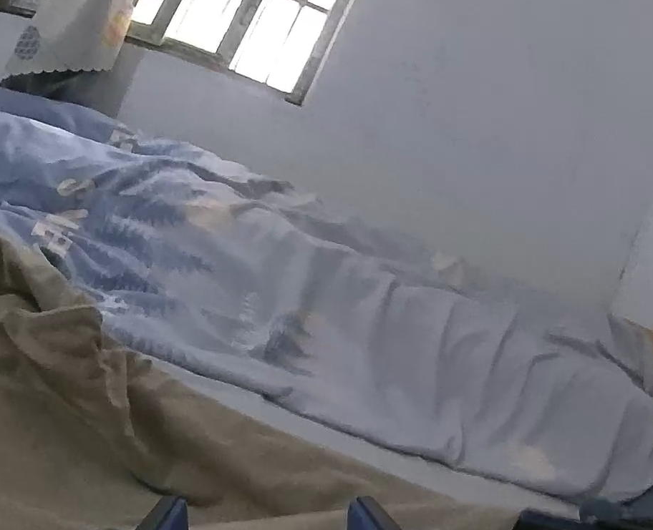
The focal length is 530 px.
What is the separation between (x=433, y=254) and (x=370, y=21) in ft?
2.175

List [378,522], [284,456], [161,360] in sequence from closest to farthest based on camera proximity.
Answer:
[378,522], [284,456], [161,360]

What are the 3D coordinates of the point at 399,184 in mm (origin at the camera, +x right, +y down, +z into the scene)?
(195, -217, 1414)

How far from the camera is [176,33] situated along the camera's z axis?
136.3 cm

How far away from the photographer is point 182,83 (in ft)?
4.219

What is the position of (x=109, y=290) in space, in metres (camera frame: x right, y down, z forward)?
(-0.287, 0.026, 0.674)

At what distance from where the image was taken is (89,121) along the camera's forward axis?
1125 mm

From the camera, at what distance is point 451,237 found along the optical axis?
145.1 centimetres

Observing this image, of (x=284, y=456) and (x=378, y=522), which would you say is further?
(x=284, y=456)

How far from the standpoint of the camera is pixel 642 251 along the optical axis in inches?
60.19

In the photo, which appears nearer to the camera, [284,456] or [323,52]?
[284,456]

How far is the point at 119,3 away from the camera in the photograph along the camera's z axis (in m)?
1.139

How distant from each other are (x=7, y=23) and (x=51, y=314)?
134.0 cm

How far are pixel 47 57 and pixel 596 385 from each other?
54.59 inches

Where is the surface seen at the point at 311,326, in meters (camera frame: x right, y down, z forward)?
(-0.023, 0.093, 0.811)

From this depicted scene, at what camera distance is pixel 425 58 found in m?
1.399

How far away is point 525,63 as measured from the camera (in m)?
1.459

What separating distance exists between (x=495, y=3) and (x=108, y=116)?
1.136 metres

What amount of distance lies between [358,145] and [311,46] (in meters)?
0.336

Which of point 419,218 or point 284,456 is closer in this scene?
point 284,456

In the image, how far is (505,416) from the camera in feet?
2.836

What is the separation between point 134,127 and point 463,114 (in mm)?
871

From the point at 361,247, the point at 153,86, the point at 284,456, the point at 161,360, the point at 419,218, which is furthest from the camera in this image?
the point at 419,218
